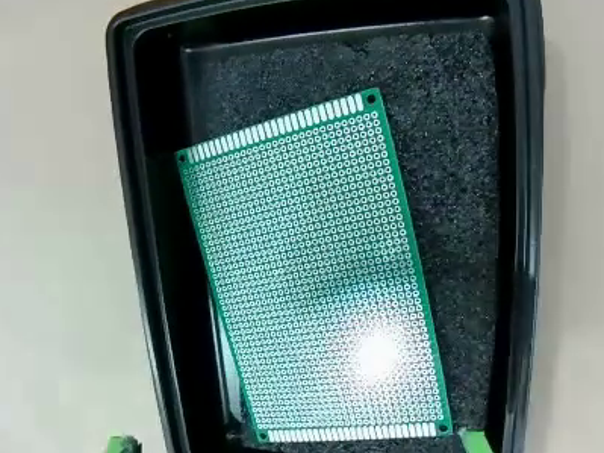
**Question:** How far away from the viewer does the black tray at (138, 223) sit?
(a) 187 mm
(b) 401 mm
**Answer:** (a)

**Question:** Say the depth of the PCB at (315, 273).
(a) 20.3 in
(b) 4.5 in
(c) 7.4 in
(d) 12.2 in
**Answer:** (c)

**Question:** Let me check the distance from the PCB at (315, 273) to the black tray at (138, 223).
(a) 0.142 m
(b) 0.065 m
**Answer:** (b)

